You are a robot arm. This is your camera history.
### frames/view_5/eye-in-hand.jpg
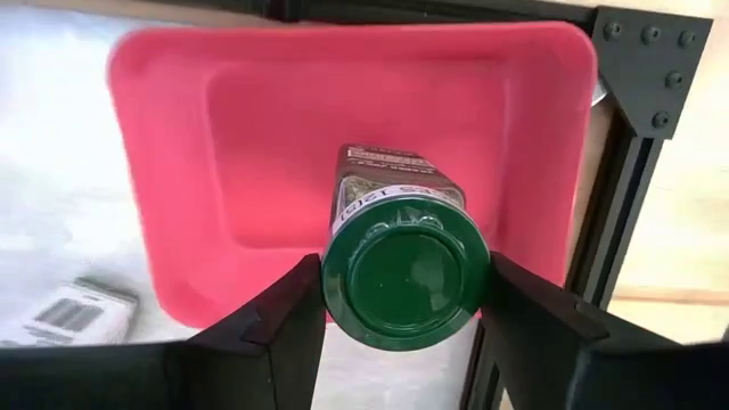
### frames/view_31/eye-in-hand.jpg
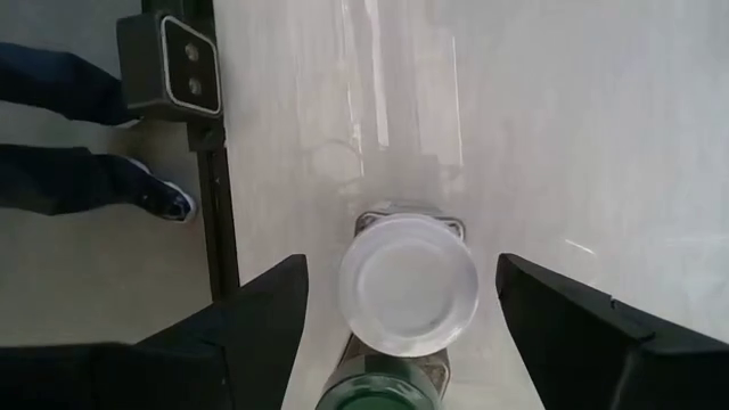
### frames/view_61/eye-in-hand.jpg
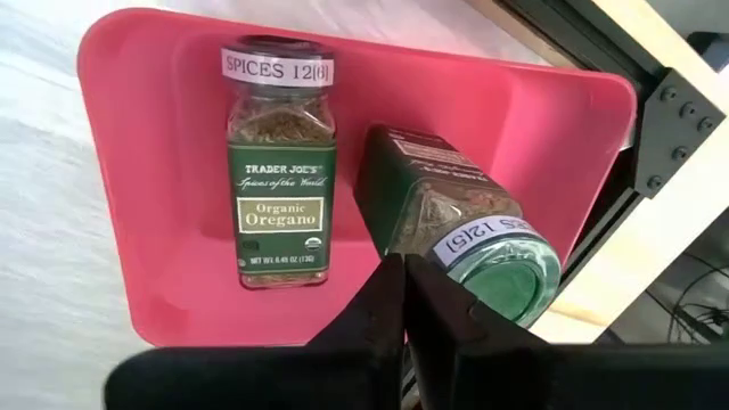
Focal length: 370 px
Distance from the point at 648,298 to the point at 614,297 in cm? 157.7
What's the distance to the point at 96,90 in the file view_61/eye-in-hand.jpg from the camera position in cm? 9.9
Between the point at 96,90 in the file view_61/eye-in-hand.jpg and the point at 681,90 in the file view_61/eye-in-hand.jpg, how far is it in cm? 26.4
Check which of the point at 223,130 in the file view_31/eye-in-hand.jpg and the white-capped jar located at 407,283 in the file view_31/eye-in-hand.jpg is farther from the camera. point at 223,130 in the file view_31/eye-in-hand.jpg
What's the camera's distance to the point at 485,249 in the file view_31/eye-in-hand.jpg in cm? 21.9
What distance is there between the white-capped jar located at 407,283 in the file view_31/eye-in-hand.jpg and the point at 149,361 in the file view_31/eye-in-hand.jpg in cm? 8.6
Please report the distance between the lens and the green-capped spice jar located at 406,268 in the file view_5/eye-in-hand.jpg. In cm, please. 9.4
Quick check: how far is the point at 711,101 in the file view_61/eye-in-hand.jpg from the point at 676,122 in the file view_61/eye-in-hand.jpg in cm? 2.2
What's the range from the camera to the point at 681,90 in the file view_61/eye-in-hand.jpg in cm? 19.8
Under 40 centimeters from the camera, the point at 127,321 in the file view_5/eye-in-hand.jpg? yes
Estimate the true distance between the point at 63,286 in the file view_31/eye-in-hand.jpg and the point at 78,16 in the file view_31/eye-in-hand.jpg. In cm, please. 80.2
